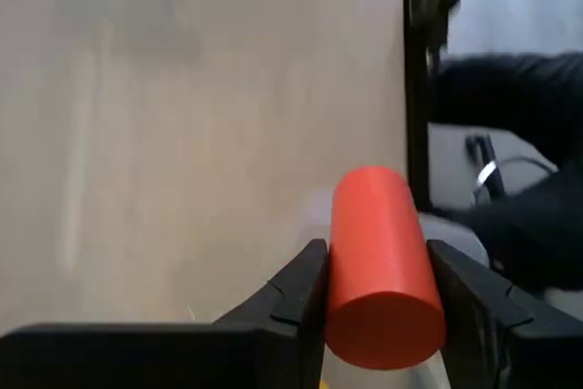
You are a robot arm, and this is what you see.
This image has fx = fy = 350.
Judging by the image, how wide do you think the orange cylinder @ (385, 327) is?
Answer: approx. 0.025 m
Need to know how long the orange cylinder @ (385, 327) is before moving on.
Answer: approx. 0.060 m
